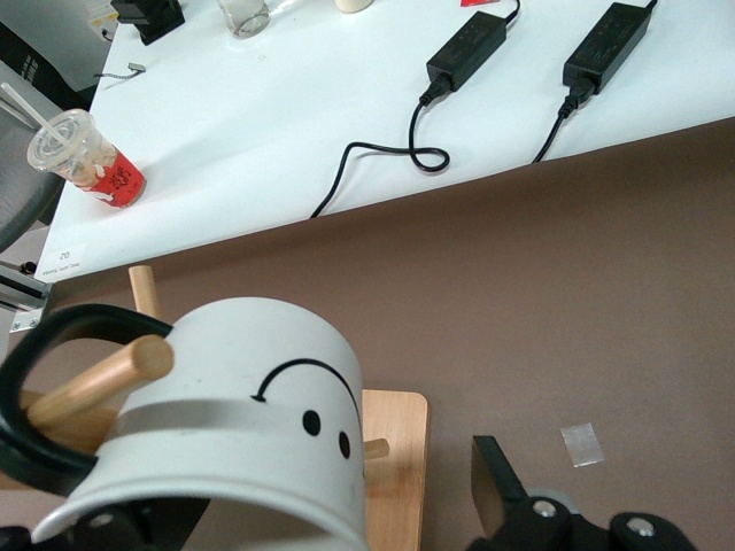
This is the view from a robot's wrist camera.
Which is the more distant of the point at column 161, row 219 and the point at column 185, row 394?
the point at column 161, row 219
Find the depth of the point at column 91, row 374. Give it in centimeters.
about 10.0 cm
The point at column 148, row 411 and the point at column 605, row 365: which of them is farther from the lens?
the point at column 605, row 365
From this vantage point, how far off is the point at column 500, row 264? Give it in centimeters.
about 44.0 cm
